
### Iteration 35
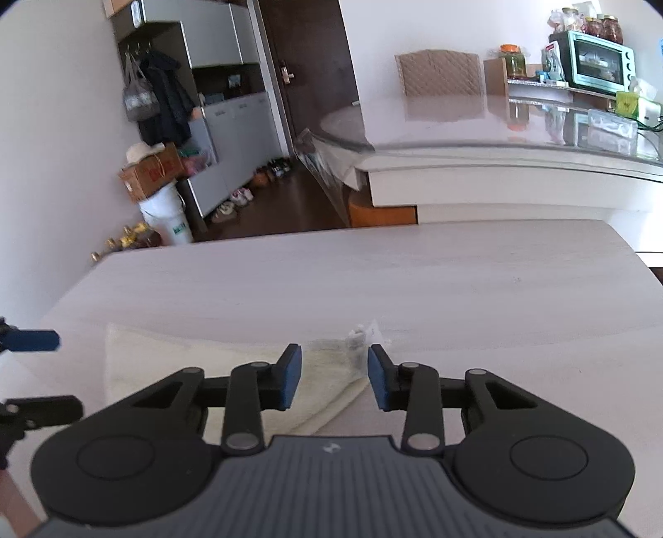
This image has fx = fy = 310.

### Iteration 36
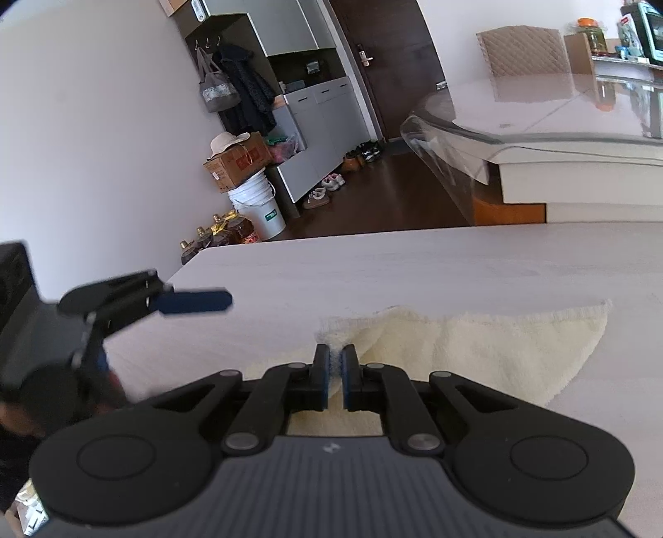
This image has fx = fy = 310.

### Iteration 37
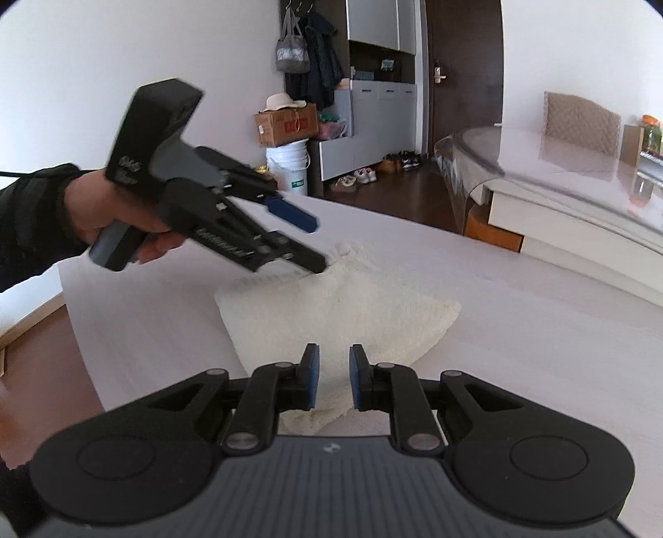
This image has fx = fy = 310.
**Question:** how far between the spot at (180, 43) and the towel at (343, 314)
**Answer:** 206.6 centimeters

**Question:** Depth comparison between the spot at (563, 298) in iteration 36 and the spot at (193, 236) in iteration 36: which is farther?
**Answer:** the spot at (193, 236) in iteration 36

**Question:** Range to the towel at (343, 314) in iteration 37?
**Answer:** 21.7 centimeters

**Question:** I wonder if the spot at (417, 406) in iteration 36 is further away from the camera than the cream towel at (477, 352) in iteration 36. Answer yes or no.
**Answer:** no

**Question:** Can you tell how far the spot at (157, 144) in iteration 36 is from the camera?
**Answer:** 160.4 centimeters

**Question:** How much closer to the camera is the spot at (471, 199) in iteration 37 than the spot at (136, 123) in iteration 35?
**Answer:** 134.6 centimeters

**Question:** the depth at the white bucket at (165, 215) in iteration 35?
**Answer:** 182.7 centimeters

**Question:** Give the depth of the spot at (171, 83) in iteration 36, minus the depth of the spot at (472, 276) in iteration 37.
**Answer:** 131.4 centimeters

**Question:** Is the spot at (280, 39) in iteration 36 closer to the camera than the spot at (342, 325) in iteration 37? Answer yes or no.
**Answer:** no

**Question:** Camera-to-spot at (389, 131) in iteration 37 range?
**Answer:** 271.3 centimeters

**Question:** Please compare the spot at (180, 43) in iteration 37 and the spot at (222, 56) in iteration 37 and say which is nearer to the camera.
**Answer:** the spot at (180, 43) in iteration 37

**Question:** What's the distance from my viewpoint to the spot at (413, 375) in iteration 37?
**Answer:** 8.8 centimeters

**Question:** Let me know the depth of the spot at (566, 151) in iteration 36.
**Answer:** 18.4 centimeters

